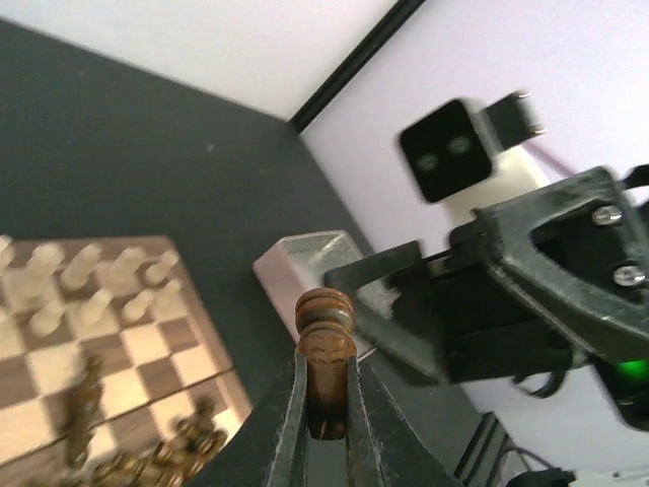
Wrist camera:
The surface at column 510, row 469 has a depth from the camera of 650 mm.
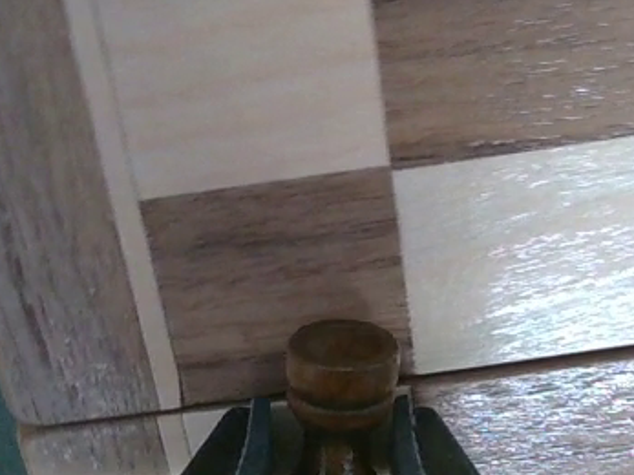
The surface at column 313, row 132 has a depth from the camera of 84 mm.
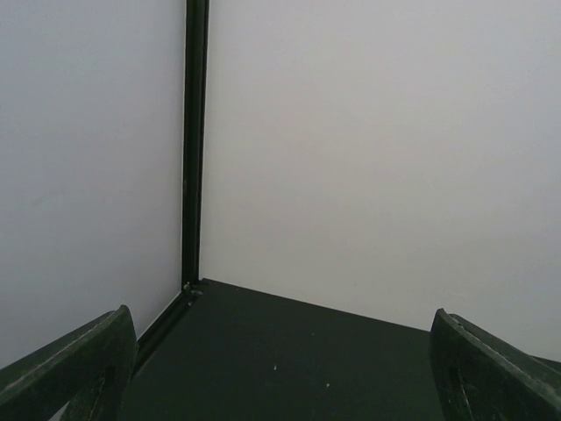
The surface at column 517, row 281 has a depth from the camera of 628 mm.
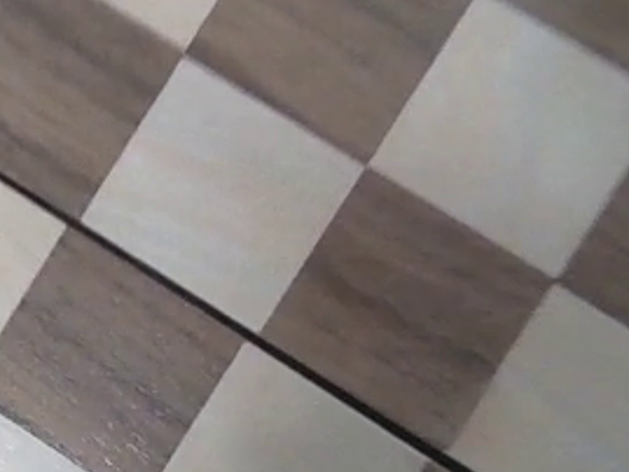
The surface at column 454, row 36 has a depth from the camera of 137 mm.
